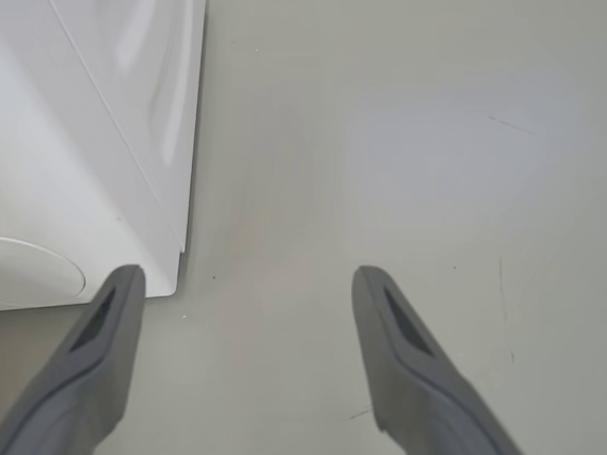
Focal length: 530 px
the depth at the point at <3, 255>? The point at <3, 255> sits about 328 millimeters away.
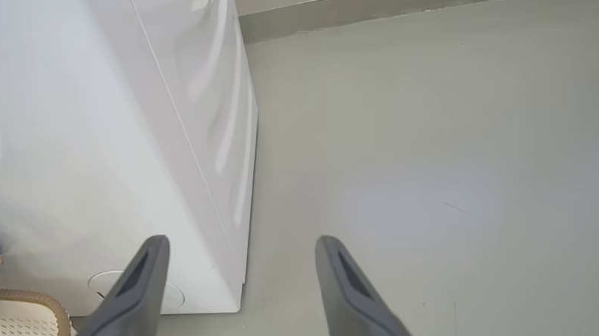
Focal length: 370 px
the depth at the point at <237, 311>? The point at <237, 311> sits about 421 millimeters away.
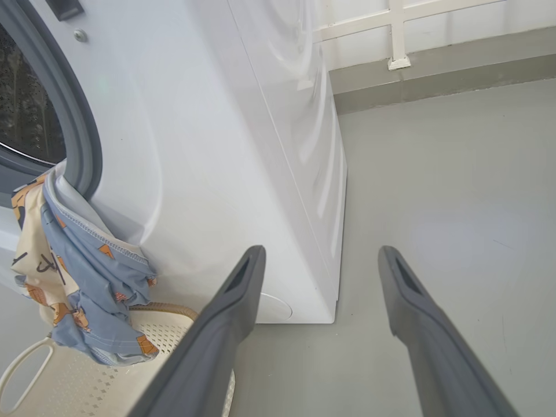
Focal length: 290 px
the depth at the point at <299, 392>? The point at <299, 392> sits about 403 millimeters away.
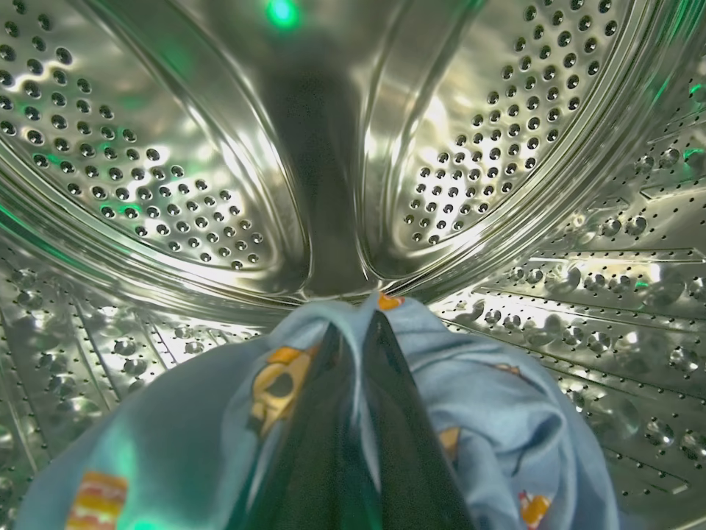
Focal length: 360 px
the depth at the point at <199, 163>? The point at <199, 163> sits about 280 millimeters away.
